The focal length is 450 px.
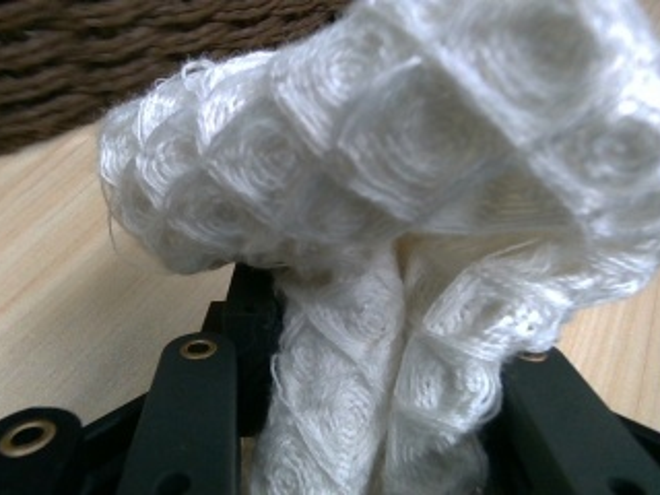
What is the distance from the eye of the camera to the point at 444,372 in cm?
6.6

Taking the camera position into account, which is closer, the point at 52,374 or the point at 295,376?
the point at 295,376

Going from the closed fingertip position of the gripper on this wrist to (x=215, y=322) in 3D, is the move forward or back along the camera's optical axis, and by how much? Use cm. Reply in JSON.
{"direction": "back", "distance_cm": 3.0}

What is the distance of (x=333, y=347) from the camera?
72 mm

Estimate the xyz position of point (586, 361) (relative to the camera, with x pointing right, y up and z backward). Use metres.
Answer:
(0.089, -0.040, -0.162)

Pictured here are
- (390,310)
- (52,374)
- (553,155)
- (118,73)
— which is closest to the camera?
(553,155)

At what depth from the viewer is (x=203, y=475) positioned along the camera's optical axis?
4.8cm

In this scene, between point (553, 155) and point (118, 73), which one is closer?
point (553, 155)

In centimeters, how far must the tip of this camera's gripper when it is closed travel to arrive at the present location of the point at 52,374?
8.2

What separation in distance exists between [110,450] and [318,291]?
0.039 meters

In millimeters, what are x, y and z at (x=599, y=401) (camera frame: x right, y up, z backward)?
(37, -21, -64)

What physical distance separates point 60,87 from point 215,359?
0.122 m

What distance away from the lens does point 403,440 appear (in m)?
0.069

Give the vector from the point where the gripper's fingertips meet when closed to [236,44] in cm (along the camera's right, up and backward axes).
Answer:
(-4.0, 8.9, -6.6)

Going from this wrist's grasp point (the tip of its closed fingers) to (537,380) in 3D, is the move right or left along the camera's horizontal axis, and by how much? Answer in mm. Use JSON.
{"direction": "right", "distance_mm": 29}

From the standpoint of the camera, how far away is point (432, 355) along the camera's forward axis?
0.067 m

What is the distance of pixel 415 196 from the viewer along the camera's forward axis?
0.185ft

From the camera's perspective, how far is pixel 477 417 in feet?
0.216

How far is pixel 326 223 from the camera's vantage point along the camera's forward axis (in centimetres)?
6.1

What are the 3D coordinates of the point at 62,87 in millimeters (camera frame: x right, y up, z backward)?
(-88, 53, -140)

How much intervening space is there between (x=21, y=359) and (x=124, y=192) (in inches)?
3.29

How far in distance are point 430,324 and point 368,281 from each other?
0.46 inches

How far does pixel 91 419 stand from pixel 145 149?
0.087 metres

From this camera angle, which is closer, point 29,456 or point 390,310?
point 29,456

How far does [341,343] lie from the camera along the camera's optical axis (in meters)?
0.072

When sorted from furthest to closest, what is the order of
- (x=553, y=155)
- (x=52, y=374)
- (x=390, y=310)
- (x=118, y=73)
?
(x=118, y=73)
(x=52, y=374)
(x=390, y=310)
(x=553, y=155)

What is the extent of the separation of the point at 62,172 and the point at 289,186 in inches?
4.73
